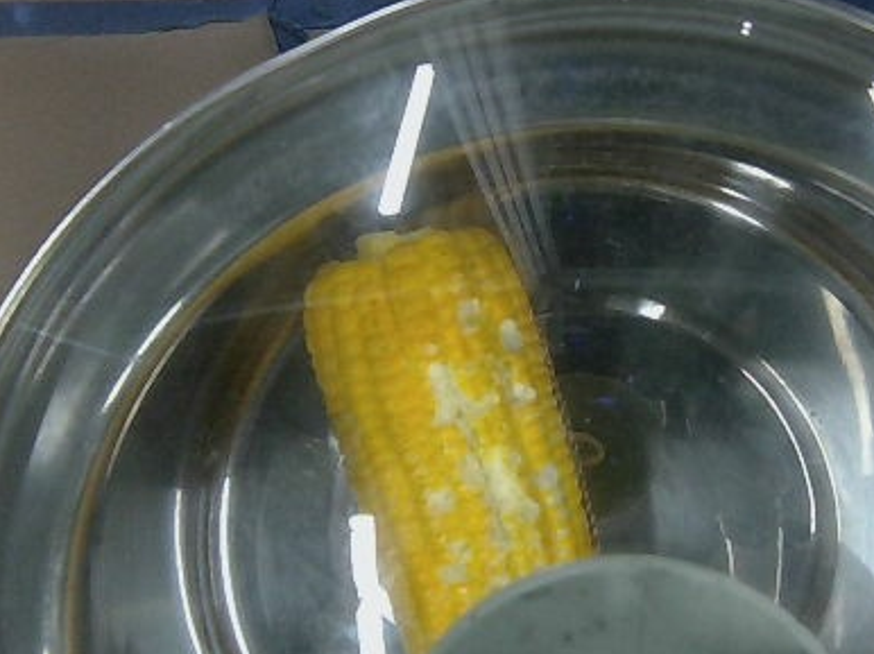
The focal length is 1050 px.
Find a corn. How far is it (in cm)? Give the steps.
Position in the image: (431, 358)
Edges: (346, 463), (556, 398)
Size in the image = √((556 − 346)² + (463 − 398)²) = 220 px
Actual size ≈ 4.9 cm
Depth = focal length × actual size / size in the image = 1050 × 4.9 / 220 = 23.4 cm
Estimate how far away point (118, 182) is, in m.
0.180
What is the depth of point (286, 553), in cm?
24.4
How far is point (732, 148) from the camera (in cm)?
20.8
